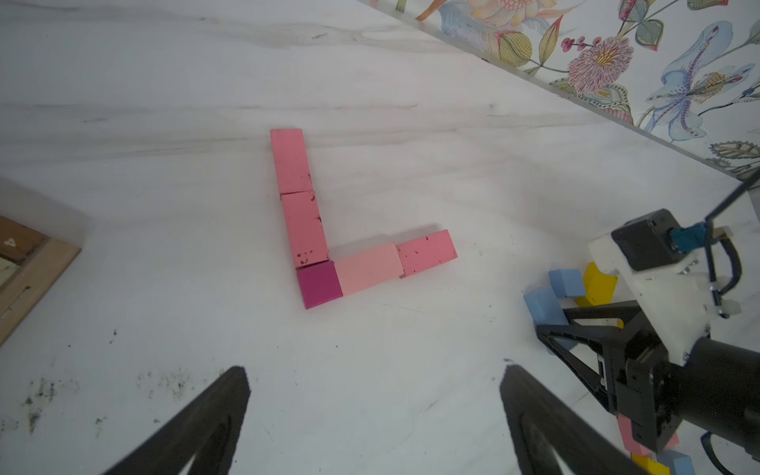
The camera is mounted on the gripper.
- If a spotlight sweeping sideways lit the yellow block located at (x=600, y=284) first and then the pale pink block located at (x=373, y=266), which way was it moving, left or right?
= left
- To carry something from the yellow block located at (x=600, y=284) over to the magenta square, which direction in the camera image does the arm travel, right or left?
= left
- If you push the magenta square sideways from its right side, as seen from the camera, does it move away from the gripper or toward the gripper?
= away from the gripper
